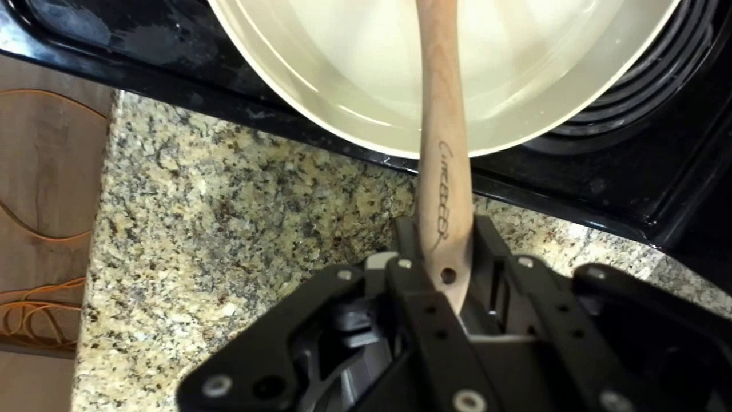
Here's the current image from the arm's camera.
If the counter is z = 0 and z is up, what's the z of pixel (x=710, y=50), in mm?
Its height is 60 mm.

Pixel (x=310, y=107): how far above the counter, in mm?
Its height is 114 mm.

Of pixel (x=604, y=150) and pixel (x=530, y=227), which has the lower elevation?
It's pixel (x=530, y=227).

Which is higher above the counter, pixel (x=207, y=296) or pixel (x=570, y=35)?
It's pixel (x=570, y=35).

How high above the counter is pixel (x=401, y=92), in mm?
Its height is 71 mm.

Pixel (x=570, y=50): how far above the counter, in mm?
It's 84 mm up.

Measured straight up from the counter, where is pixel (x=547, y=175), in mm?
Its height is 54 mm.

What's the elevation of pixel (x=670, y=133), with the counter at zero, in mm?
Its height is 54 mm.

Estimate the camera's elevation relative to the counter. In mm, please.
The camera is at 360 mm.

